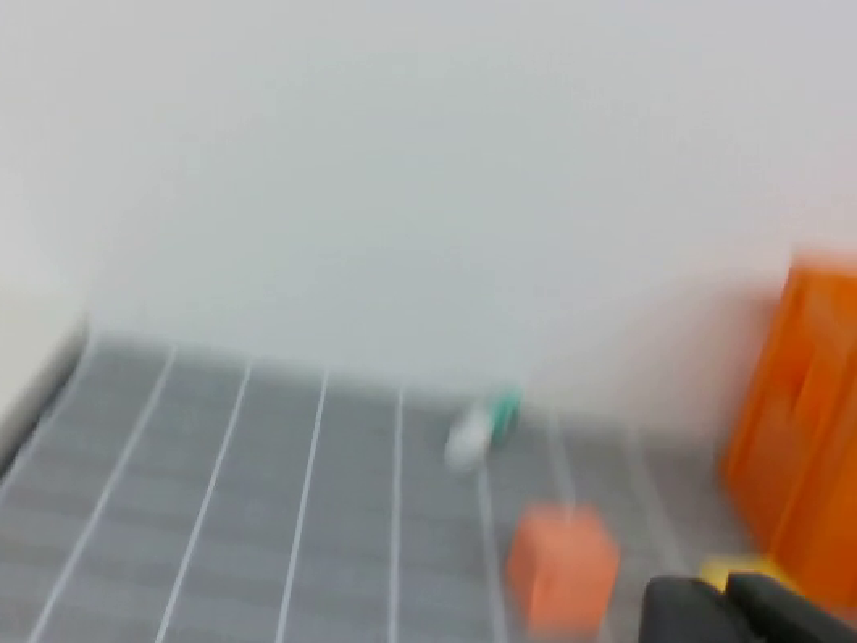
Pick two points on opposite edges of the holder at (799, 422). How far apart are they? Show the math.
Actual size ≈ 16.8 cm
Edges: (788, 273), (788, 575)
Apparent size = 575 - 273 = 302 px
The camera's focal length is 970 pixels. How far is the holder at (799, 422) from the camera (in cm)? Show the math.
Distance from the camera = focal length * actual size / apparent size = 970 * 16.8 / 302 = 54.0 cm
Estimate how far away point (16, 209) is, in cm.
59.2
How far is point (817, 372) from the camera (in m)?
0.500
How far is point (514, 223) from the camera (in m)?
0.573
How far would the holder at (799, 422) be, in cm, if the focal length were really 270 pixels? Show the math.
Distance from the camera = focal length * actual size / apparent size = 270 * 16.8 / 302 = 15.0 cm
